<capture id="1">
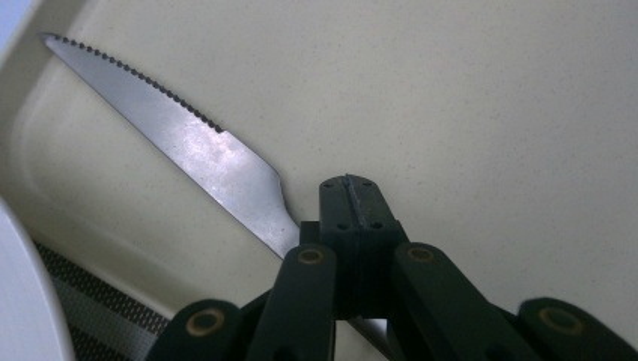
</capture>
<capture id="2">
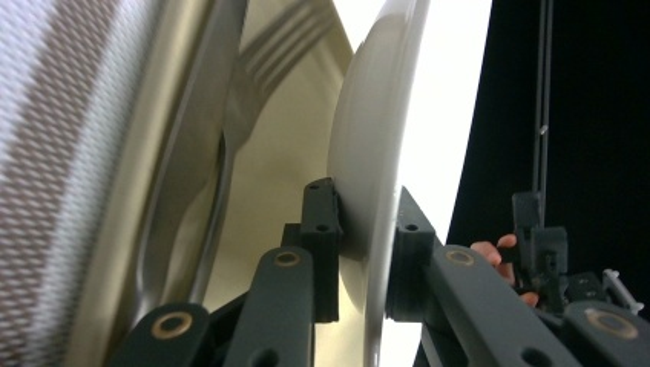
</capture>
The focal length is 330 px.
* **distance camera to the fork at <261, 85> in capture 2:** 13.6 cm
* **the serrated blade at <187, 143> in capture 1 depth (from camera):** 11.0 cm
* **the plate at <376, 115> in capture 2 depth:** 7.9 cm
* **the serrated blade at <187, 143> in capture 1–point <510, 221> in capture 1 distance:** 11.4 cm
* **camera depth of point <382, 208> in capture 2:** 7.0 cm
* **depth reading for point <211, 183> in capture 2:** 11.3 cm
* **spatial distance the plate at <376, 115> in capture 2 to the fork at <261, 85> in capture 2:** 7.3 cm
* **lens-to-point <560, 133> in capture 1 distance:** 11.5 cm
